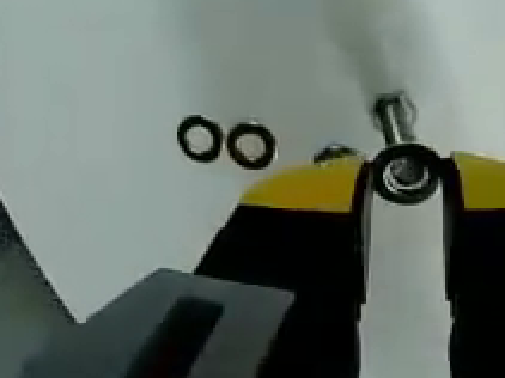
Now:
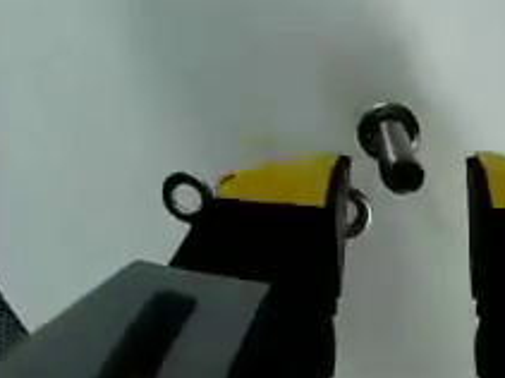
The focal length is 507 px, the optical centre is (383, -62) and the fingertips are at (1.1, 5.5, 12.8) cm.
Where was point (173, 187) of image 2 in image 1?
[187, 129]
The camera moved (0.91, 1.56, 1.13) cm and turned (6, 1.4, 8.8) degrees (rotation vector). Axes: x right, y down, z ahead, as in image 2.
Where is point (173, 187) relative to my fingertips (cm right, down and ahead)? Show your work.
Same point in image 1: (187, 129)
Lens distortion: too large to triangulate
Depth by eye ~ 15.1 cm
Right of the camera ~ -7.4 cm
Down from the camera ~ 8.8 cm
Offset = (right, down, depth) - fingertips = (-7.4, 8.8, 15.1) - (1.1, 5.5, 12.8) = (-8.5, 3.3, 2.3) cm
Is that point where the fingertips would close? no
